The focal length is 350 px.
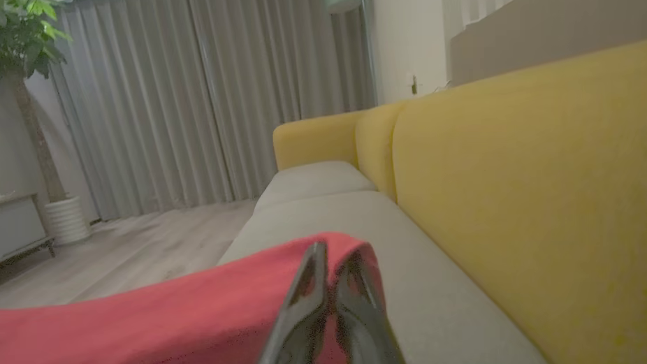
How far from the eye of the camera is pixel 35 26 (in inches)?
102.33

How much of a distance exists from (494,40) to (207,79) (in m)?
2.871

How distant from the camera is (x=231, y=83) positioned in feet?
11.269

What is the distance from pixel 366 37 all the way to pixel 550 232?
10.832ft

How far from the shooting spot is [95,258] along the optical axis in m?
2.269

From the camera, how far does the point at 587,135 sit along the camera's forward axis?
357 millimetres

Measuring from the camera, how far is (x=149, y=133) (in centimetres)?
349.4

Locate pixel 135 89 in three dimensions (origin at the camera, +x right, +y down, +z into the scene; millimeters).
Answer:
(-1799, -884, 3424)

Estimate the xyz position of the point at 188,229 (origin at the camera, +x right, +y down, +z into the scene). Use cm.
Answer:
(-106.2, 37.5, 268.5)

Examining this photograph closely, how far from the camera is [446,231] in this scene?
0.789 m

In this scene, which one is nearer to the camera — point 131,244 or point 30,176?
point 131,244

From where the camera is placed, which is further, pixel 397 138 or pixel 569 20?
pixel 397 138

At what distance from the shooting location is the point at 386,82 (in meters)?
2.835

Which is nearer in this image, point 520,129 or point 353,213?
point 520,129

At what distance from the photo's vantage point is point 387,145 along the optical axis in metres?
1.431

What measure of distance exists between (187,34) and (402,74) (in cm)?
215.2

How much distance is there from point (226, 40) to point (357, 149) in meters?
1.784

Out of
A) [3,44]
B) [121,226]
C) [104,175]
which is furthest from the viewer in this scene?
[104,175]

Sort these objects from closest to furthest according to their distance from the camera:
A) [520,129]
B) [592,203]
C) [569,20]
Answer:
[592,203], [520,129], [569,20]

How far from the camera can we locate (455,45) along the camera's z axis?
142.5 centimetres

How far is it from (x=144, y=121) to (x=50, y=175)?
0.968 m

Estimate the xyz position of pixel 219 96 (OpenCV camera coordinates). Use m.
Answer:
(-1.007, -0.820, 3.452)

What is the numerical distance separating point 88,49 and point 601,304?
13.612 feet
